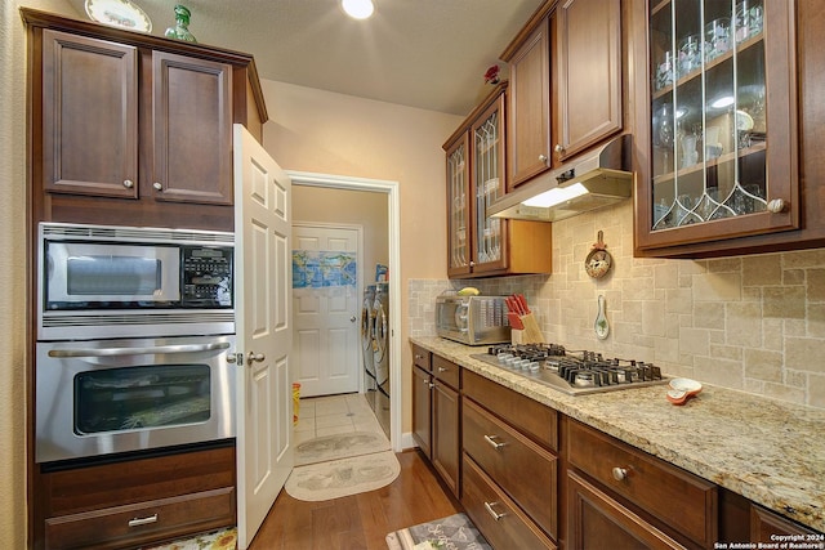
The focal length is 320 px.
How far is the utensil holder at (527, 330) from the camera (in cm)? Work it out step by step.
Opposite edges: (510, 338), (544, 338)
True size ~ 20.2 cm
Apparent size = 544 - 510 = 34 px
Distance from the camera = focal length * true size / apparent size = 320 * 20.2 / 34 = 190.1 cm
